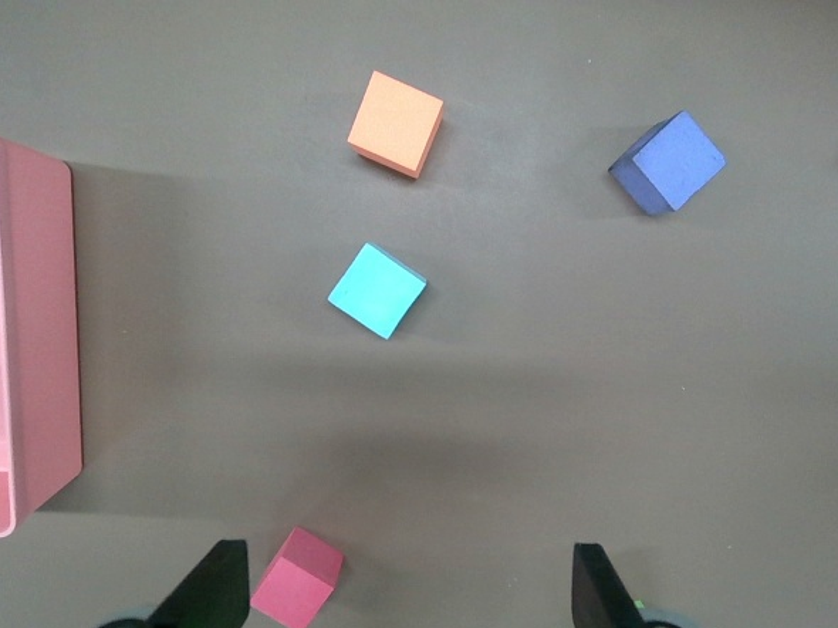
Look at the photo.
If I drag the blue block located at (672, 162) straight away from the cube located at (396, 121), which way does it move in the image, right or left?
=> Right.
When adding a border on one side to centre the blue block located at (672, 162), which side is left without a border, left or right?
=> Left.
